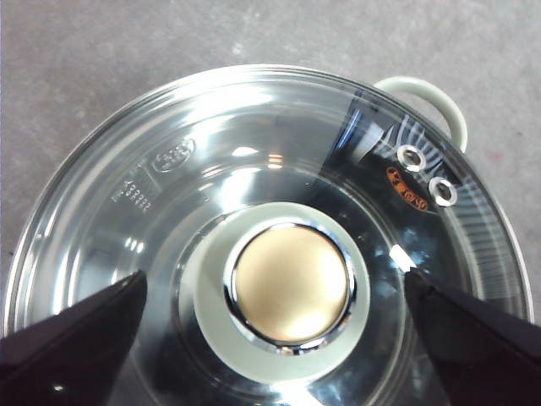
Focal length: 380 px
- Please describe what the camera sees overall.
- A round, clear glass lid with a shiny metal rim fills most of the view, with a pale knob capped in gold at its center. A light-colored loop handle sticks out beside it, and the surface around it is plain gray. Dark, blurry gripper fingers show at the lower left and lower right.
- For this photo, is the knob at (287, 288) or the lid at (170, 194) closer to the camera?
- the knob
- Compute the depth of the spot at (323, 132) in camera coordinates.
- around 23 cm
- How far is the spot at (129, 172) from where the picture was taken?
- around 20 cm
- Guess how far the spot at (57, 138) is from the lens.
- around 34 cm
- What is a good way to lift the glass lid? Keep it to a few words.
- Grip the center knob, lift straight up.
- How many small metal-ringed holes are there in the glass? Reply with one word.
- Two
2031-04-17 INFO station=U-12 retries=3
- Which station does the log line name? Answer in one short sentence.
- The log line names station U-12.
